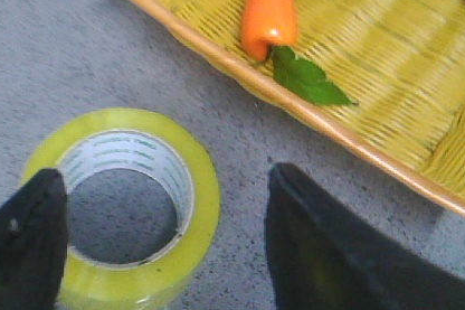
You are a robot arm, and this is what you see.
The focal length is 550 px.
**Sorting the orange carrot seen at x=269, y=11 and the tape seen at x=113, y=138 by pixel row counted from the top, smallest first, which ends up first in the list: the tape seen at x=113, y=138 or the orange carrot seen at x=269, y=11?**
The orange carrot.

**Measured horizontally, which side edge of the photo is a longer distance from the brown wicker basket seen at x=434, y=74: right or left?**
Left.

**Which sideways direction, right or left, would bring the gripper nearer to the orange carrot seen at x=269, y=11 as the camera sees it?**
Right.

**If something struck the tape seen at x=113, y=138 on its left as seen in the photo, would the tape seen at x=113, y=138 move toward the middle or the edge of the frame?**
The middle.

